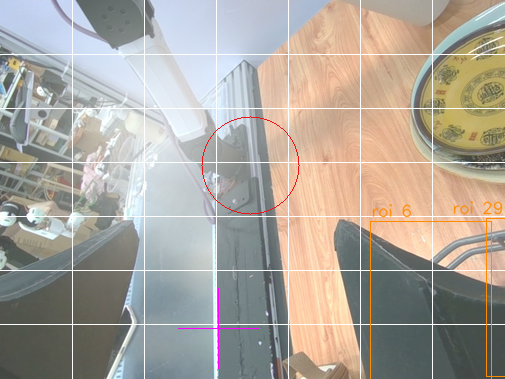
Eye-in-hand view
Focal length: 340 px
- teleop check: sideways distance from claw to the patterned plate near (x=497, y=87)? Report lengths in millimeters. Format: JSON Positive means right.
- {"right_mm": 277}
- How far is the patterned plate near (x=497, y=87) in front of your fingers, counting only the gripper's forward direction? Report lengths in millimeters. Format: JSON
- {"answer_mm": 229}
